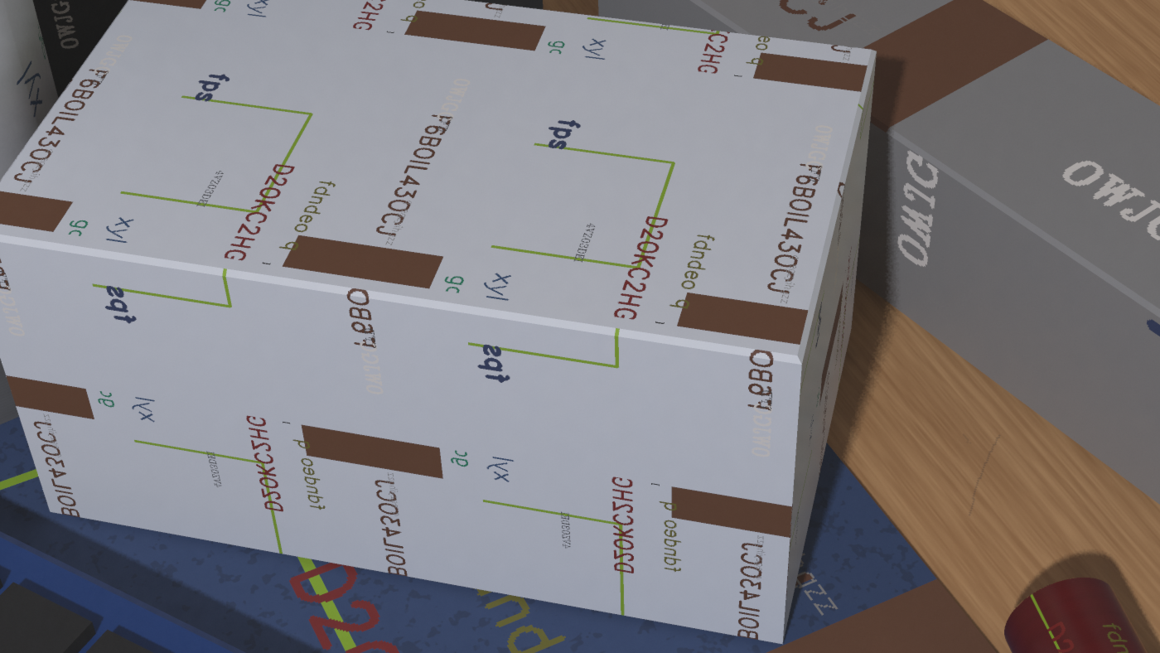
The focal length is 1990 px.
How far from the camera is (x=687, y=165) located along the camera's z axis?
0.305m

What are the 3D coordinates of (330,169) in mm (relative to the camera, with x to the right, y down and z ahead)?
(-38, -24, 307)

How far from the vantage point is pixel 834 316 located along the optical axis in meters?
0.323

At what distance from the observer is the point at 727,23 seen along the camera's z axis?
14.90 inches

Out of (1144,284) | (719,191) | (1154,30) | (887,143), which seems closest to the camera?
(719,191)

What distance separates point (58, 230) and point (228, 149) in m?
0.030

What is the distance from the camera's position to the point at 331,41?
33.1 cm

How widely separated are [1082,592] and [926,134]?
3.56 inches

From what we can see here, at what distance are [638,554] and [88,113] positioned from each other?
4.42 inches

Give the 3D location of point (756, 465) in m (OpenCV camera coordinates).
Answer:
(0.026, 0.020, 0.291)

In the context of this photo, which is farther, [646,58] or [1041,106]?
[1041,106]

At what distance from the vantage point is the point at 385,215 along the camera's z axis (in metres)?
0.299

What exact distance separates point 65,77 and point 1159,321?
20.6cm

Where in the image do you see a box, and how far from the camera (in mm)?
[446, 294], 286 mm

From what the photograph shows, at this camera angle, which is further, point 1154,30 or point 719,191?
point 1154,30

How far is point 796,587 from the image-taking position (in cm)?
32.8

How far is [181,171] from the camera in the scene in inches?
12.12

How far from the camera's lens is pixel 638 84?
1.051 ft
